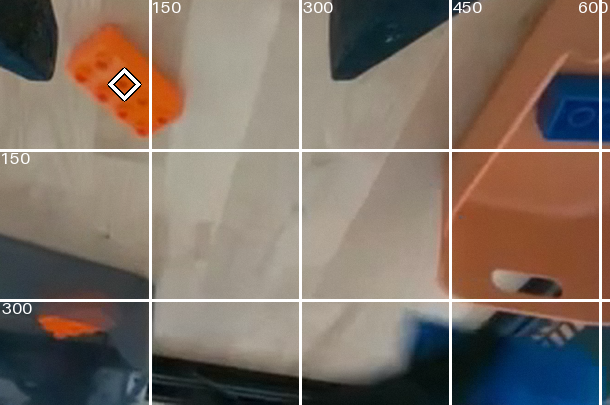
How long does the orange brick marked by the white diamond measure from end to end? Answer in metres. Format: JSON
{"estimate_m": 0.068}
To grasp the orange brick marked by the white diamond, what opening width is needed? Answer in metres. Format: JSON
{"estimate_m": 0.037}
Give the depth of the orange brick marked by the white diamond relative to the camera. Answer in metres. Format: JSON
{"estimate_m": 0.331}
